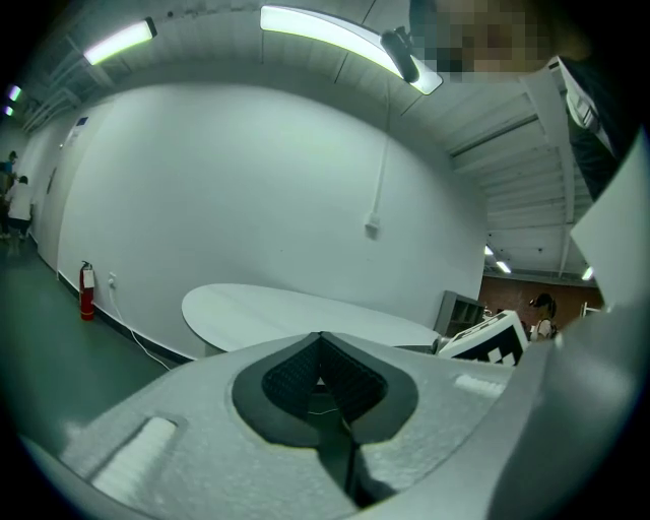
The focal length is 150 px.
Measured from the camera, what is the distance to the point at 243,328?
13.24 inches

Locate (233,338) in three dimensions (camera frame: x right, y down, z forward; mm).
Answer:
(-195, 174, 279)

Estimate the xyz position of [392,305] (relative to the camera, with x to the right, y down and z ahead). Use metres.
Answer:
(0.524, 0.364, 1.094)

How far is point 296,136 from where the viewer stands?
2.882 ft

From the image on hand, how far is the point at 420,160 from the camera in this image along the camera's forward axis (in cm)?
118.4

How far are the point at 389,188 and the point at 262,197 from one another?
36.12 inches

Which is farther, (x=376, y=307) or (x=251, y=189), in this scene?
(x=376, y=307)

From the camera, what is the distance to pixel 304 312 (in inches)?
23.52

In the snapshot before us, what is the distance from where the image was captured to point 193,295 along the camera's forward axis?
0.395m

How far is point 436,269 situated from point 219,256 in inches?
66.57

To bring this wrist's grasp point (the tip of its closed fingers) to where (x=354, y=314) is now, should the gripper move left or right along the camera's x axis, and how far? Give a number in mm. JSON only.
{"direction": "right", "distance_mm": 153}

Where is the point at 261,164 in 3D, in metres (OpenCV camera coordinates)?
(-0.388, -0.583, 0.828)

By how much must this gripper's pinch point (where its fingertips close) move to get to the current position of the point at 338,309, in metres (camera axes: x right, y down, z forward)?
(0.068, 0.216, 0.669)

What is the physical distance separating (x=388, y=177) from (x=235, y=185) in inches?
42.93

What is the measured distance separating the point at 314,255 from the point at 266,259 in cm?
28.3

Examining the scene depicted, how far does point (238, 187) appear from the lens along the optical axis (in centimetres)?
79.8

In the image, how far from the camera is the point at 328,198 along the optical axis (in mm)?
947

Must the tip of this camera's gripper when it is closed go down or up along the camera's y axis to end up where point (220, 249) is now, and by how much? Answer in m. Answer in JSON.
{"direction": "up", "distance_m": 0.102}

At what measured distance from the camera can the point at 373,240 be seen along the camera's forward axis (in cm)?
103.7

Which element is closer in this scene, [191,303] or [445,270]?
[191,303]

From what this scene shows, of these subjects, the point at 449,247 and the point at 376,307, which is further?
the point at 449,247

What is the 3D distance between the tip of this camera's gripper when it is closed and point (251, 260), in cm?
83.8

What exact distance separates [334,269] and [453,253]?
4.322 feet

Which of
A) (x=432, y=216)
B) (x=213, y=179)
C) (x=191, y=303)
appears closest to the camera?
(x=191, y=303)

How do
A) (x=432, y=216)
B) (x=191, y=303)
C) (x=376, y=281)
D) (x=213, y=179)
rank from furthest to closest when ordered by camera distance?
(x=432, y=216) > (x=376, y=281) > (x=213, y=179) > (x=191, y=303)

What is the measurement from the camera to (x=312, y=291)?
36.57 inches

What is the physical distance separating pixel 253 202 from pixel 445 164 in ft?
6.503
